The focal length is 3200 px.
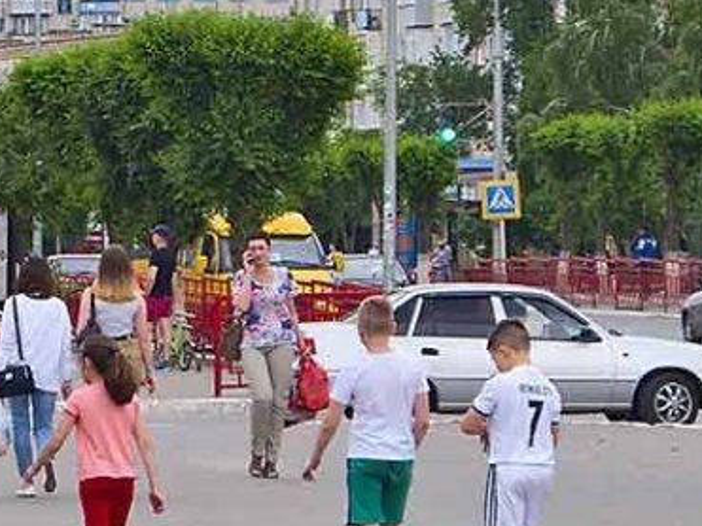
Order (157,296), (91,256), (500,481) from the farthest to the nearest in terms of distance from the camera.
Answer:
(91,256), (157,296), (500,481)

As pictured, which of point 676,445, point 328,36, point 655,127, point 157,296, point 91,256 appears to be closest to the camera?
point 676,445

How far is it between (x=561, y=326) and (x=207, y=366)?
9.59 metres

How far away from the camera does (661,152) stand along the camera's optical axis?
77933 mm

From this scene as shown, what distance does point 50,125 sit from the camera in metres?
55.4

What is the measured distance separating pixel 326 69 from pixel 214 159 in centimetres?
221

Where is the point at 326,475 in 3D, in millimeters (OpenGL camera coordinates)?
(-184, -1591, -23905)

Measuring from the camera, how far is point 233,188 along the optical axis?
49.3m

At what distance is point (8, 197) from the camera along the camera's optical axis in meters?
53.5

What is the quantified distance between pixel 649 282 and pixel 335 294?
106 ft

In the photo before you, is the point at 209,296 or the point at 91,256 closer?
the point at 209,296

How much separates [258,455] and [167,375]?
1383 cm

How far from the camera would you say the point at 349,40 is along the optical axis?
4888 centimetres

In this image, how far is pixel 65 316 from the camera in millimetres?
21956

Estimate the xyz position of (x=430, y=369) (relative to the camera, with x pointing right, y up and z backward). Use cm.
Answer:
(74, -99, -2977)

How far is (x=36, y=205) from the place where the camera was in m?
54.9

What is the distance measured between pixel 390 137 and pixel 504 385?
35000mm

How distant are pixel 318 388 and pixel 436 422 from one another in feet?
21.8

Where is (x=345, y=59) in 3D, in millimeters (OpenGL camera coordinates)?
(-87, 3097, -48776)

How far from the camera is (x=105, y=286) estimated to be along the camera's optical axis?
21.9 m

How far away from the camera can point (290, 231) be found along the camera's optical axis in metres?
55.2

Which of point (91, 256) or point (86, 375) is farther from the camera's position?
point (91, 256)
